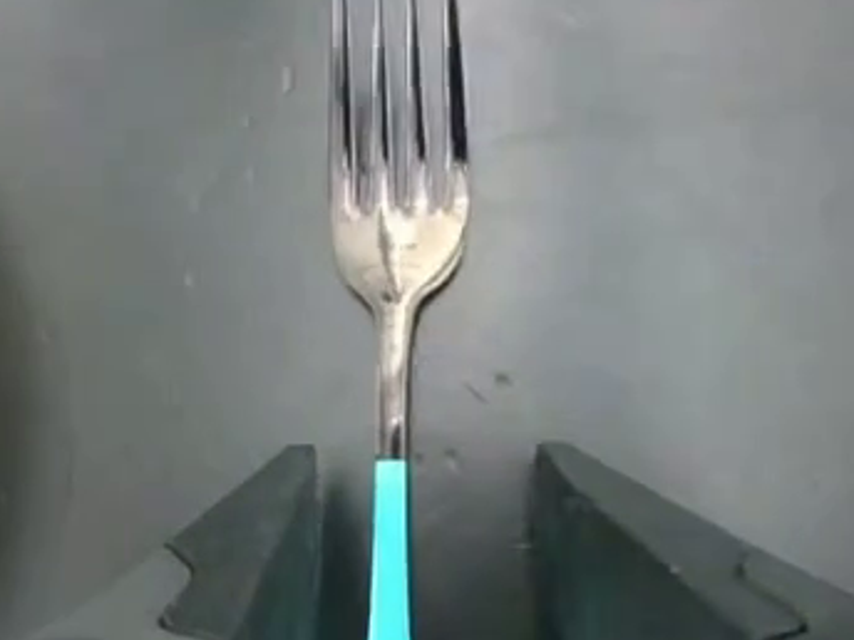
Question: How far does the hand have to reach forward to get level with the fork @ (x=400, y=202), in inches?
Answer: 1.3

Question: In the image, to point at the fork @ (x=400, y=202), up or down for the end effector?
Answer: up

